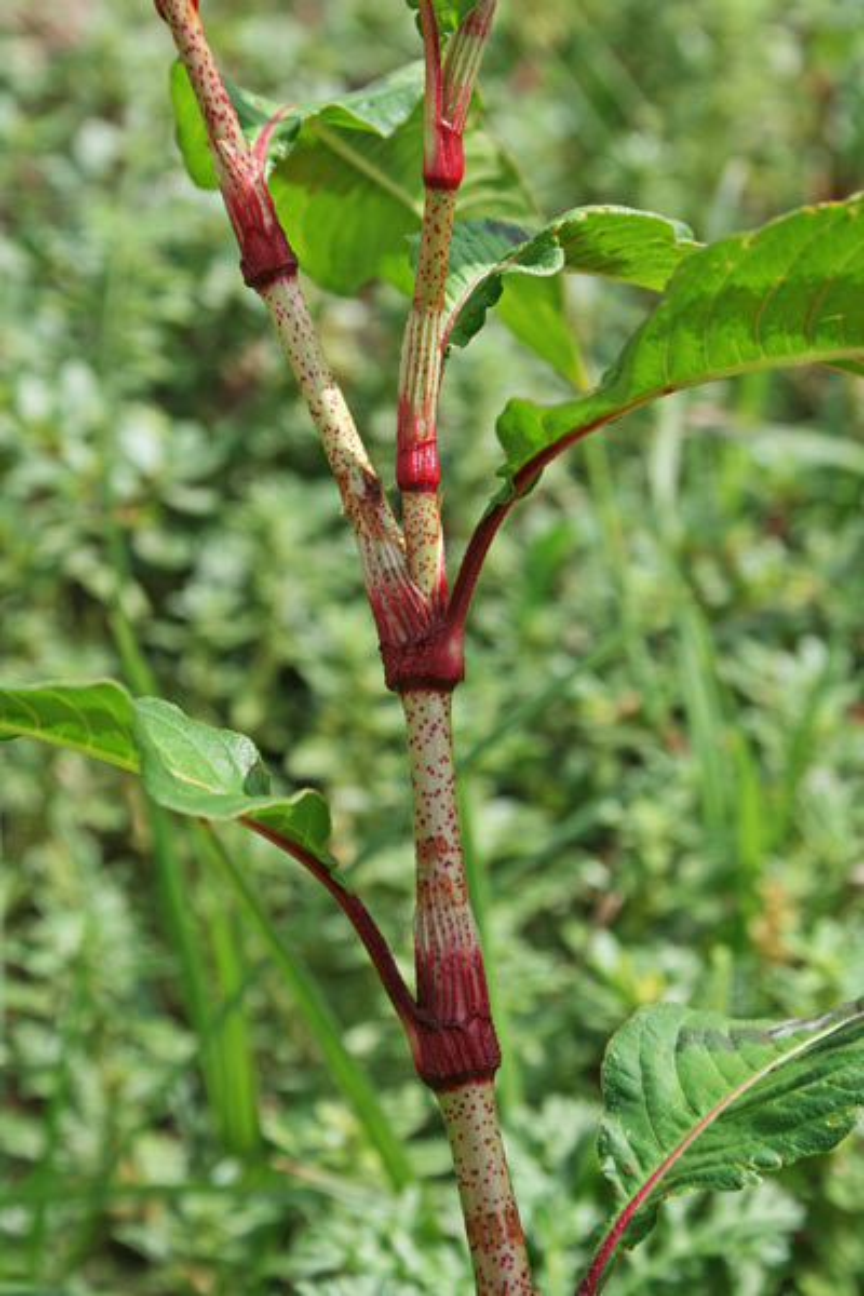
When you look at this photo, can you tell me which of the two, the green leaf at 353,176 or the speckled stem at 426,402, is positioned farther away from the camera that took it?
the green leaf
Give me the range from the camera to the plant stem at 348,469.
about 238 mm
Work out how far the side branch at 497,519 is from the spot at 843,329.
about 46 mm
